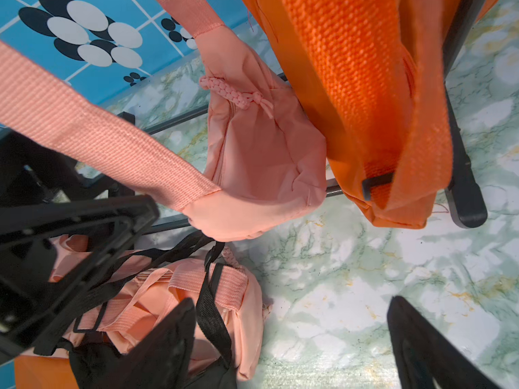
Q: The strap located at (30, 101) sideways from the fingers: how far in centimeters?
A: 10.1 to the left
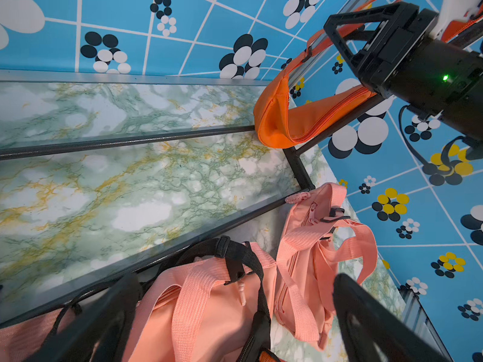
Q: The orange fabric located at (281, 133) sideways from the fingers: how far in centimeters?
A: 10.5 to the right
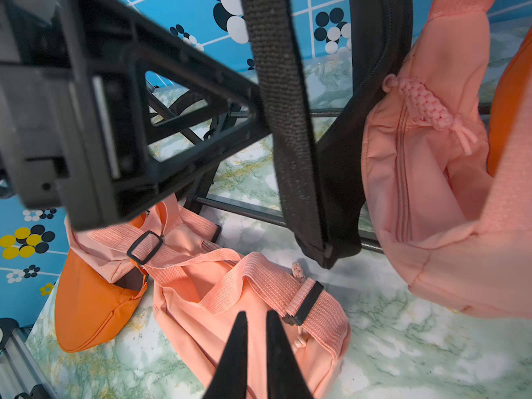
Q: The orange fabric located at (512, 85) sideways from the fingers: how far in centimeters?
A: 21.9 to the right
